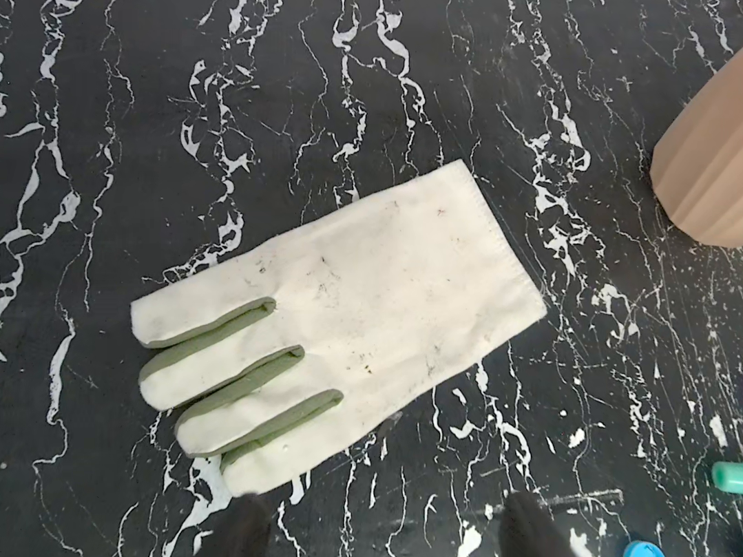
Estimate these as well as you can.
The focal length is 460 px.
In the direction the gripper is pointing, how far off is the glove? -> 18.4 cm
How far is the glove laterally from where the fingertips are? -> left: 4.8 cm
